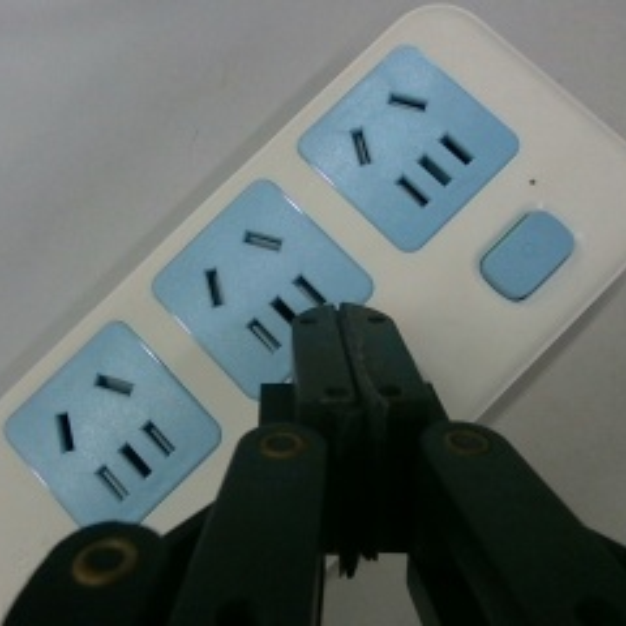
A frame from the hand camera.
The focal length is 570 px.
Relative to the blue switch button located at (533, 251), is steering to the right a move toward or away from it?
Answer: toward
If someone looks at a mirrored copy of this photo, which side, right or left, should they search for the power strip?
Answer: left
